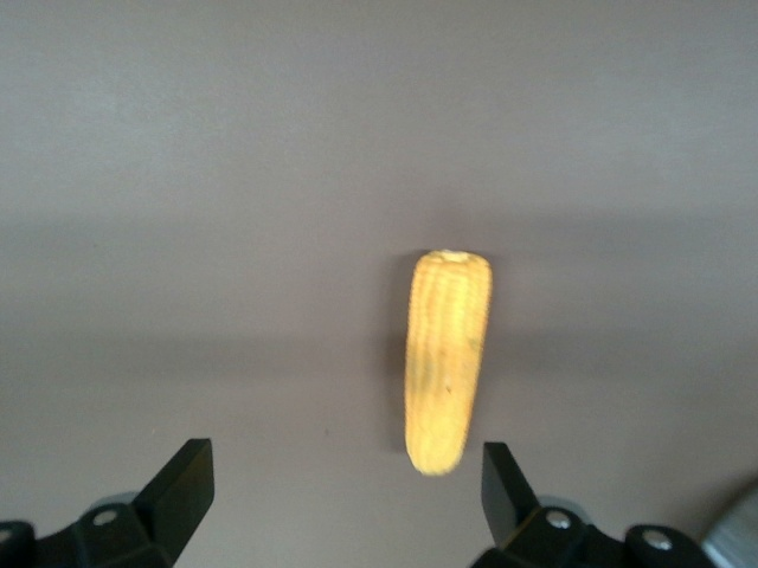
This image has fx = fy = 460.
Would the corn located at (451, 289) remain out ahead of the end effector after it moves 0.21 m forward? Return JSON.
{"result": false}
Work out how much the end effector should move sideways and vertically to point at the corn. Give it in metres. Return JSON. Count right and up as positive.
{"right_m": 0.054, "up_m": 0.044}
